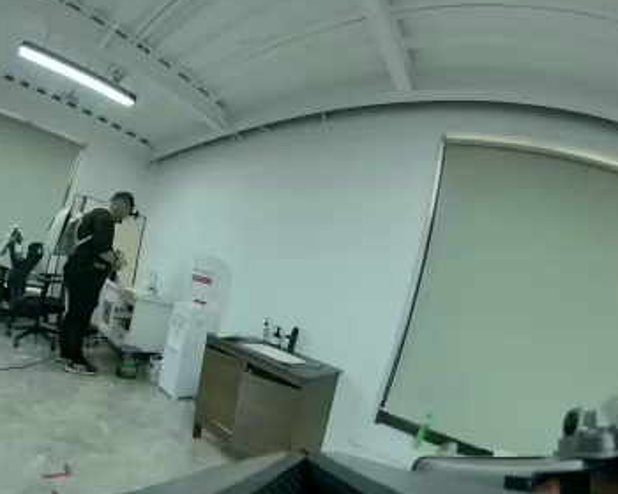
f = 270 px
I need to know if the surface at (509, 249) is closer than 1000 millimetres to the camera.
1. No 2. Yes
1.
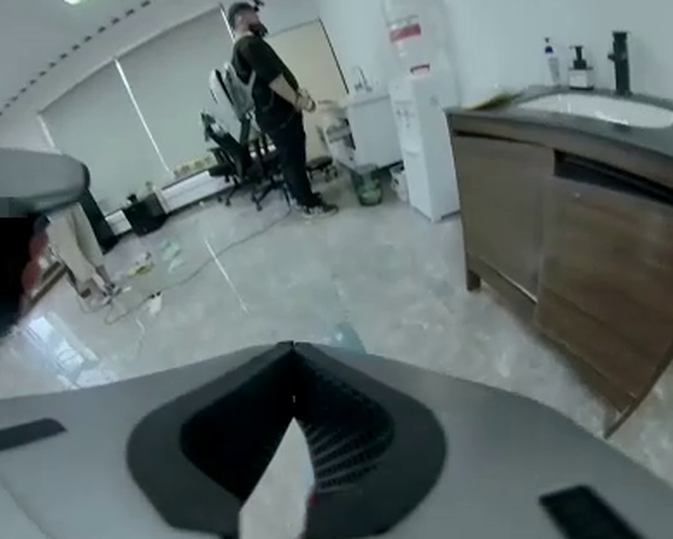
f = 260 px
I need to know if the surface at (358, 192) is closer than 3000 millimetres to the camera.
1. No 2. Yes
2.
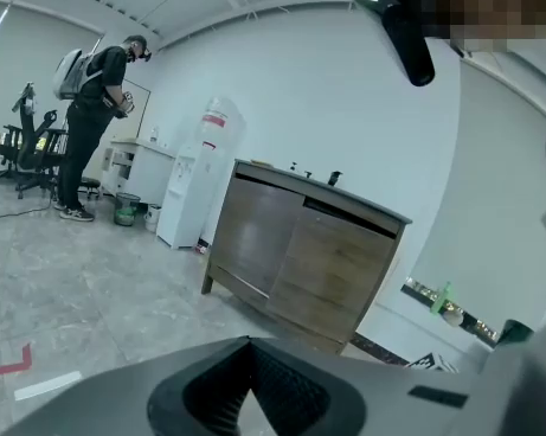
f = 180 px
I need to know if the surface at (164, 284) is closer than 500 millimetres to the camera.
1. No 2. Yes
1.
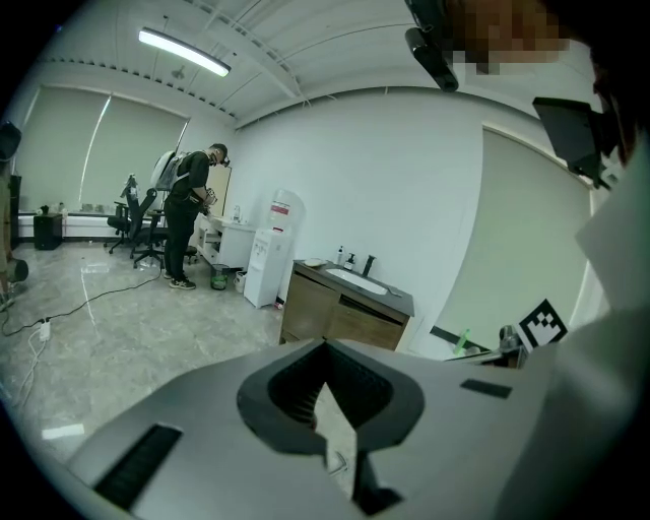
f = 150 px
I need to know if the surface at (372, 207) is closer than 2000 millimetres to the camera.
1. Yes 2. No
1.
